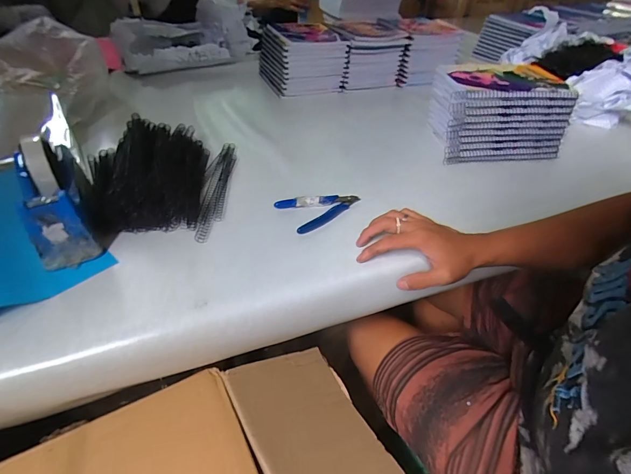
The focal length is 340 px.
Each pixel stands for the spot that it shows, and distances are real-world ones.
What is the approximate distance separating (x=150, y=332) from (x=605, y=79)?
2.954ft

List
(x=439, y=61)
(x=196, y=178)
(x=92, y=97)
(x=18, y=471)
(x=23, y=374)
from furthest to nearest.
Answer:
(x=439, y=61) > (x=92, y=97) > (x=196, y=178) > (x=18, y=471) > (x=23, y=374)

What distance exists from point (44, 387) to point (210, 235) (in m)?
0.22

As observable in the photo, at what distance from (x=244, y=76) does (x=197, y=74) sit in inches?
4.75

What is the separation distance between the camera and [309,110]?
78.7 centimetres

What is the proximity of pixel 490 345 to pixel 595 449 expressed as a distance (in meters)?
0.36

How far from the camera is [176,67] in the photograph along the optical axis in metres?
0.87

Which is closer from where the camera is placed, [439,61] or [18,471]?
[18,471]

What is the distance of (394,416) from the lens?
19.52 inches

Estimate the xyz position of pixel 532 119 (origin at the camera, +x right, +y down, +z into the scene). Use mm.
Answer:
(366, -198, 578)

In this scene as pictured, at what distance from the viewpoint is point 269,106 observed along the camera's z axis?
0.78 meters

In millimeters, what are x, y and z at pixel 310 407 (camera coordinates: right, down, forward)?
(-7, 230, 462)

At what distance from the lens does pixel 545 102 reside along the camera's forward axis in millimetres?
562

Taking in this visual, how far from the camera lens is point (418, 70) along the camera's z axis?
0.88m

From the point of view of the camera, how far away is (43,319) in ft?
1.14

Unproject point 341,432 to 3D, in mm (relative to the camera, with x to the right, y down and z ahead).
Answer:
(33, 256, 449)

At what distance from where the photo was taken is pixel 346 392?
517 millimetres

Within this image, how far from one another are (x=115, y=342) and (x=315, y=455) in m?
0.26

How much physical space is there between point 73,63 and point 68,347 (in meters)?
0.58

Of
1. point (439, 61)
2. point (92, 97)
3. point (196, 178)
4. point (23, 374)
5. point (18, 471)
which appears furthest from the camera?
point (439, 61)

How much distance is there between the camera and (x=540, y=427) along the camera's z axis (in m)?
0.28

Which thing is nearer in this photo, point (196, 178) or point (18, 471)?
point (18, 471)

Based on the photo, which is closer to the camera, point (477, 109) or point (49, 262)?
point (49, 262)
